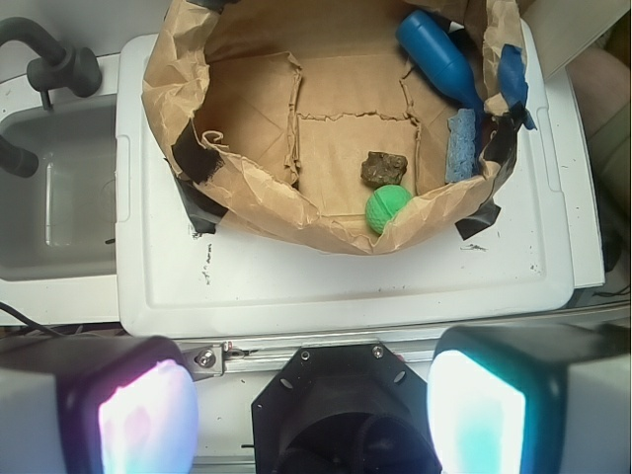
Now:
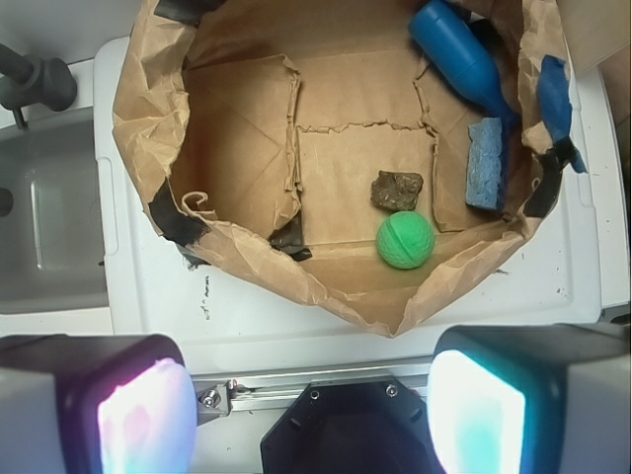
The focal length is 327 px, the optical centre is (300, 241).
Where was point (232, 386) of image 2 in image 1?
[227, 348]
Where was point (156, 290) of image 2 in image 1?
[162, 256]
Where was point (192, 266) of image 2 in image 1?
[196, 234]
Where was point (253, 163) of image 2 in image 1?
[257, 144]
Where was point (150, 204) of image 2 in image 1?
[173, 147]
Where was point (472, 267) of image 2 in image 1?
[442, 201]
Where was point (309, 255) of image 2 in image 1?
hidden
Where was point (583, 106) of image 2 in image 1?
[550, 106]
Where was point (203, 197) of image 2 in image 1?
[220, 136]
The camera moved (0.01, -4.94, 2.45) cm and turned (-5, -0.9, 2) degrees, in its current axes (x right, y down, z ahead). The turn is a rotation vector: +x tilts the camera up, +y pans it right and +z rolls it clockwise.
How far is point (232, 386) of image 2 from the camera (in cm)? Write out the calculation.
Match in image 1: (227, 348)
Lens distortion: small
Without the rotation = (227, 348) rotated by (5, 0.9, -2) degrees = (237, 319)
Parallax in y = 319 - 386 = -67 px
Pixels from centre = 319 - 241 = 78 px
Depth = (focal length * move down - pixels from centre * move ahead) / parallax = (327 * (-4.94) - 78 * 2.45) / (-67) = (-1615.38 - 191.1) / (-67) = -1806.48 / (-67) = 27.0 cm
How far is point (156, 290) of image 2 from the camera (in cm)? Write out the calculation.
Match in image 1: (162, 256)
Lens distortion: small
Without the rotation = (162, 256) rotated by (5, 0.9, -2) degrees = (168, 232)
Parallax in y = 232 - 290 = -58 px
Pixels from centre = 232 - 241 = -9 px
Depth = (focal length * move down - pixels from centre * move ahead) / parallax = (327 * (-4.94) - (-9) * 2.45) / (-58) = (-1615.38 - (-22.05)) / (-58) = -1593.33 / (-58) = 27.5 cm
